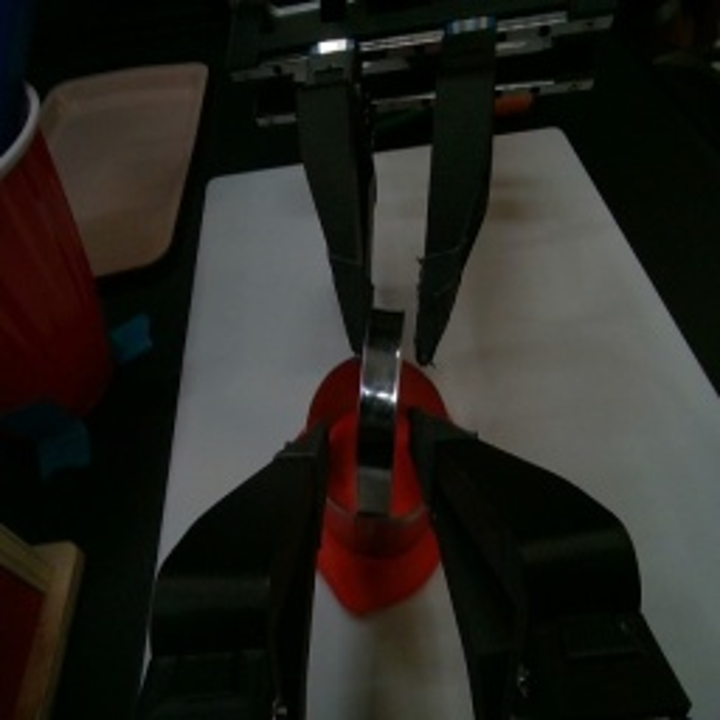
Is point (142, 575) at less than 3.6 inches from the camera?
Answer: no
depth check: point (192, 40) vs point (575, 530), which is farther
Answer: point (192, 40)
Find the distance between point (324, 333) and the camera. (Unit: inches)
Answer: 10.5 inches
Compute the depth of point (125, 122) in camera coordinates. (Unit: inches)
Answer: 15.9 inches
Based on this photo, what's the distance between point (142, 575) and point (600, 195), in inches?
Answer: 13.5 inches
